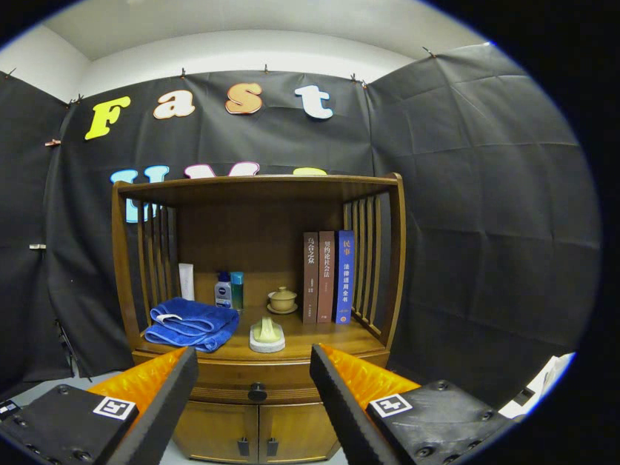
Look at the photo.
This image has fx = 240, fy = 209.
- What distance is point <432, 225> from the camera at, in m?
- Roughly 0.995 m
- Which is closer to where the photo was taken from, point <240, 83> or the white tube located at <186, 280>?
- The white tube located at <186, 280>
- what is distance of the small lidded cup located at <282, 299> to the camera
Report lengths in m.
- Roughly 0.656 m
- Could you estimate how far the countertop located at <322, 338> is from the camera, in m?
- Roughly 0.506 m
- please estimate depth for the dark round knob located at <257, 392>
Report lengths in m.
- Roughly 0.351 m
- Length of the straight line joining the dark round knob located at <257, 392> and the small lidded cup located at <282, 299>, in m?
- Roughly 0.330 m
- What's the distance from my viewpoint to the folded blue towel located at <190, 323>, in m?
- Roughly 0.438 m
